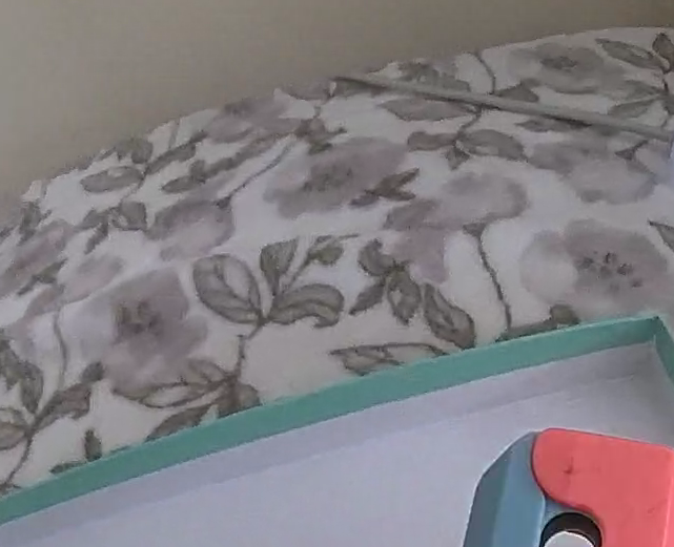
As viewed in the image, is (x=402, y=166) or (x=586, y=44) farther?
(x=586, y=44)

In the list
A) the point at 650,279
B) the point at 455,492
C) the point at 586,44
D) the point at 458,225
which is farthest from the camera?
the point at 586,44

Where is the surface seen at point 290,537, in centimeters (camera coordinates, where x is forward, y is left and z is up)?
(20.7, 1.8, -8.7)

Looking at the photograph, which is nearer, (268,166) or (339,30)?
(268,166)

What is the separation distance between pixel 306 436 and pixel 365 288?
0.081m

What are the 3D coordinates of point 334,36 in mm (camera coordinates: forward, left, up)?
(461, 13, 177)

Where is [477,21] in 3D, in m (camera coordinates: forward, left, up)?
(0.453, -0.088, 0.192)

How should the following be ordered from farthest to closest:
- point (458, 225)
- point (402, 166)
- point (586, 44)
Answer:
1. point (586, 44)
2. point (402, 166)
3. point (458, 225)

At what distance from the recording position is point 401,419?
22.0 cm

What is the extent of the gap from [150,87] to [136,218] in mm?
148

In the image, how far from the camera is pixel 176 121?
0.460 meters

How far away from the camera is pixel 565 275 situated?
0.259 m

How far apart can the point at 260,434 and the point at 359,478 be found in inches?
1.49

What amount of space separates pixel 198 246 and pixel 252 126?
0.360ft

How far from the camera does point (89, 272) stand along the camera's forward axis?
35.9 centimetres

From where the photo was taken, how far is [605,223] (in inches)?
10.84

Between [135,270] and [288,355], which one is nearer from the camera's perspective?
[288,355]

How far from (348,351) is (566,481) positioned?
16.3 cm

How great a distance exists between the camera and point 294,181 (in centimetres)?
35.6

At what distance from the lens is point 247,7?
0.449 m

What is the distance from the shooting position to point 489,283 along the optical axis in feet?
0.869

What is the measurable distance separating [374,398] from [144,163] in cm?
28.9

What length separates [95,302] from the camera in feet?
1.037
